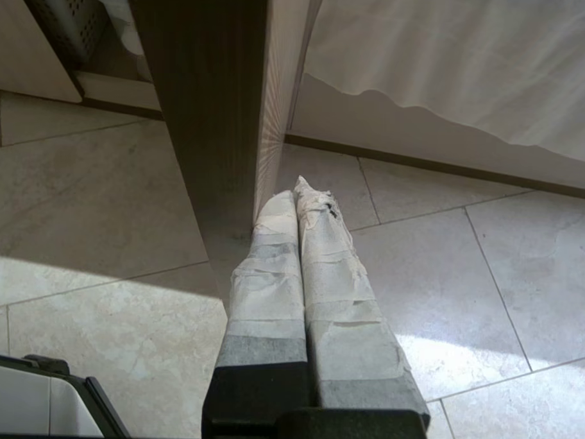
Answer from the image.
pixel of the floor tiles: [43, 203]
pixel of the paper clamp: not visible
